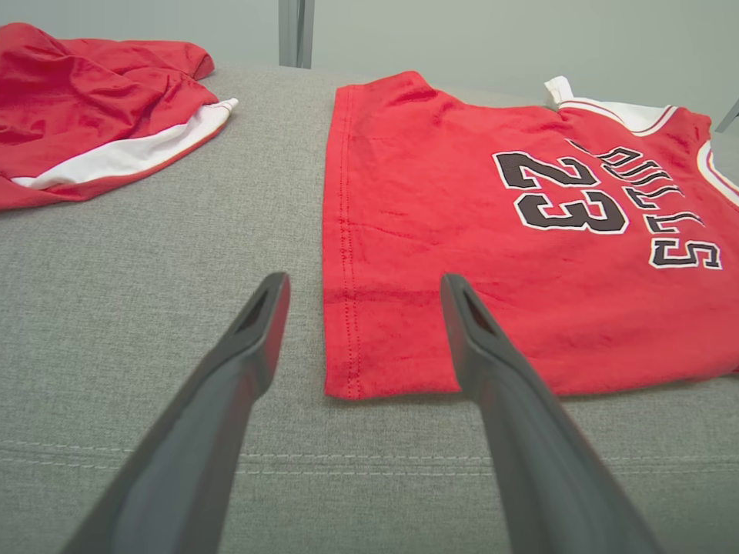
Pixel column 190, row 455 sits 6 centimetres from the camera.
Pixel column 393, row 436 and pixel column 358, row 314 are 6 centimetres apart.
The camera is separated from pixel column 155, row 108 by 28 centimetres.
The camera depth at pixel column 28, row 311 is 19 centimetres.
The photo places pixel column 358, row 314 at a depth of 20 centimetres.
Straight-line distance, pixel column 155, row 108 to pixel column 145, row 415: 23 centimetres.
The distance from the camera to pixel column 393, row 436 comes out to 19 centimetres.
